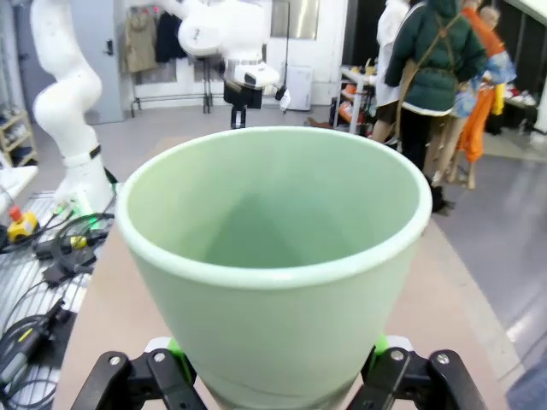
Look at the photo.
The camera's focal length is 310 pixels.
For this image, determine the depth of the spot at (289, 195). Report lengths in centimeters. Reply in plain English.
Looking through the camera, the spot at (289, 195) is about 12 centimetres away.
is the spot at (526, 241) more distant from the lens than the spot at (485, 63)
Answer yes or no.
Yes
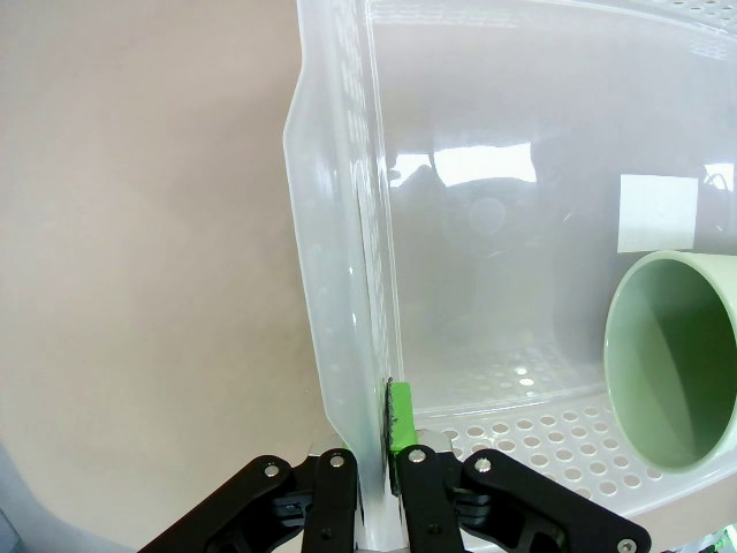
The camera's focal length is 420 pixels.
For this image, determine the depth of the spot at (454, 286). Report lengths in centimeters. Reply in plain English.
Looking through the camera, the spot at (454, 286) is about 20 centimetres away.
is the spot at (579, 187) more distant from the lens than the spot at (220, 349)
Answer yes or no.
No
